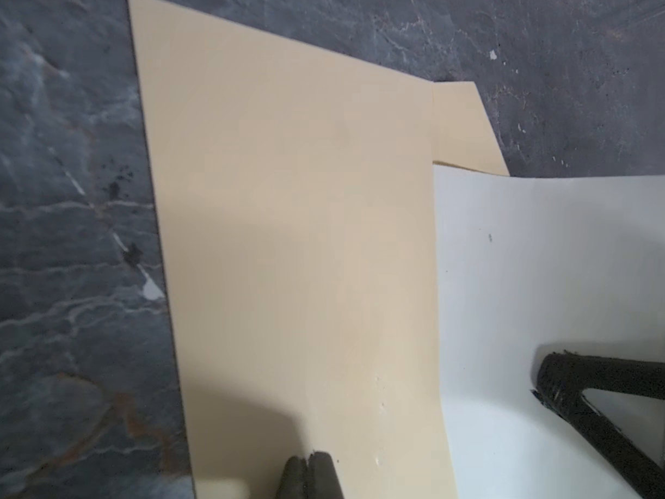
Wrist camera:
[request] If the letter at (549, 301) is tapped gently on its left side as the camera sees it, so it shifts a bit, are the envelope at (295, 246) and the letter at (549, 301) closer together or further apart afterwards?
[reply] Further apart
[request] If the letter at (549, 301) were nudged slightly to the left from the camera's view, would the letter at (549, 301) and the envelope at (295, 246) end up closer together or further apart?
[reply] Closer together
